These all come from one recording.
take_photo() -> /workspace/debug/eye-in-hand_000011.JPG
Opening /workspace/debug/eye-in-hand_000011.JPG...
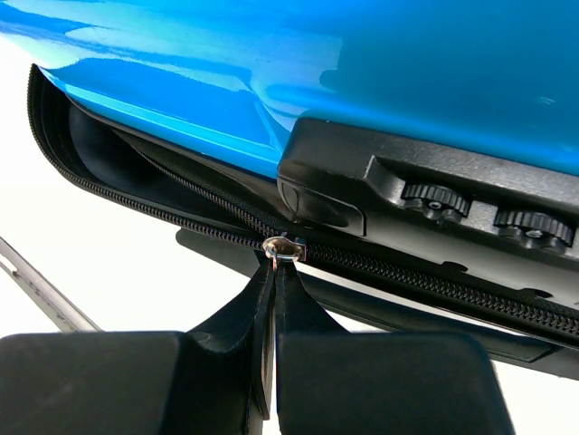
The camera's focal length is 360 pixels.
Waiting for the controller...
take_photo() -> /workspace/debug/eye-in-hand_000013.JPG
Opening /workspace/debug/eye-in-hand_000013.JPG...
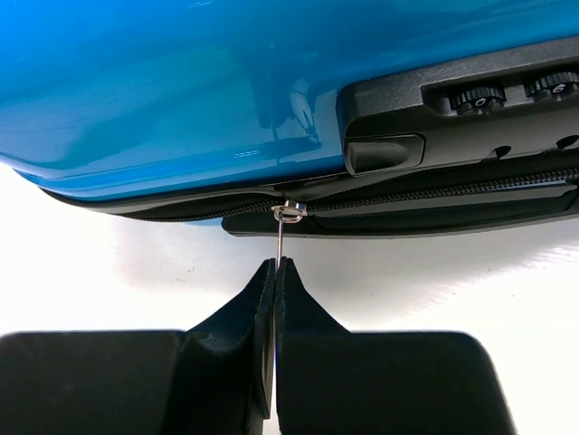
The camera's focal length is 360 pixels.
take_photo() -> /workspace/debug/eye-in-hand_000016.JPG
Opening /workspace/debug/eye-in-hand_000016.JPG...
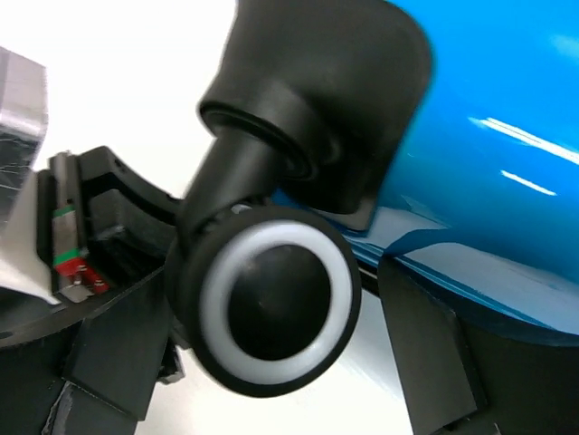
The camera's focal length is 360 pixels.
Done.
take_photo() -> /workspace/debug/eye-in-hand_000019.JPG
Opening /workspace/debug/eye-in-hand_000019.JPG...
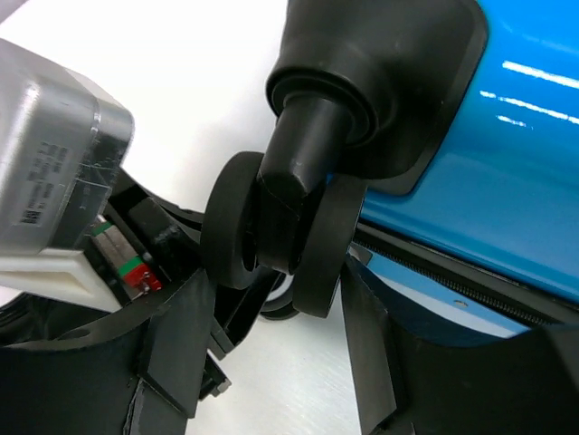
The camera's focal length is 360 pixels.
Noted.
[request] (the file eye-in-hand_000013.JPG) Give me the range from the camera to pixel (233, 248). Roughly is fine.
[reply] approx. 28 centimeters
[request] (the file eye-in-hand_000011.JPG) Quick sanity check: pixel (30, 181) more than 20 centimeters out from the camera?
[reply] yes
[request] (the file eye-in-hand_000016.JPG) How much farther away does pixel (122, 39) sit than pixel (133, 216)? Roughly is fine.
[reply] approx. 26 centimeters
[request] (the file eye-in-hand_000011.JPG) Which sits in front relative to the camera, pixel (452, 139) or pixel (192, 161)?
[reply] pixel (452, 139)
